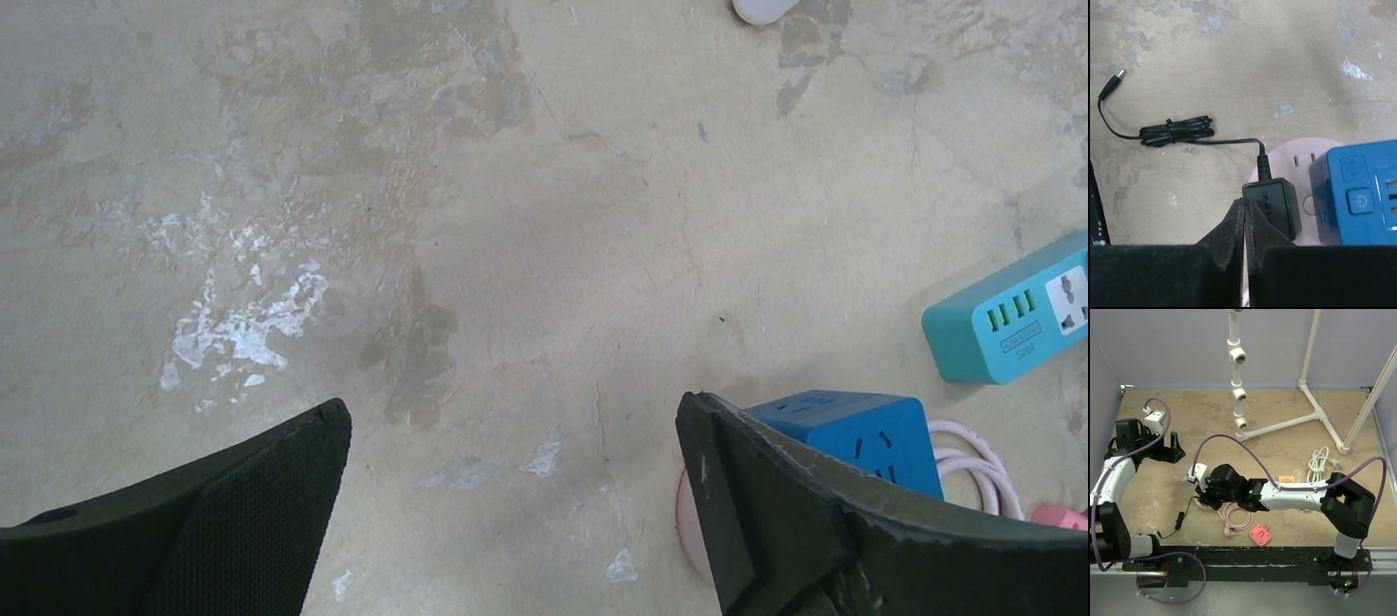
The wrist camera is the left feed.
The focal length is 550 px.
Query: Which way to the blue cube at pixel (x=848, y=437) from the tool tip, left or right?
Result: Right
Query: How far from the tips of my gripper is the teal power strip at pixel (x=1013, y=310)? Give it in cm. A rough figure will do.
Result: 32 centimetres
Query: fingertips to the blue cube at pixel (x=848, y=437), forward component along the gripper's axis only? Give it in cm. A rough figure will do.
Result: 2 centimetres
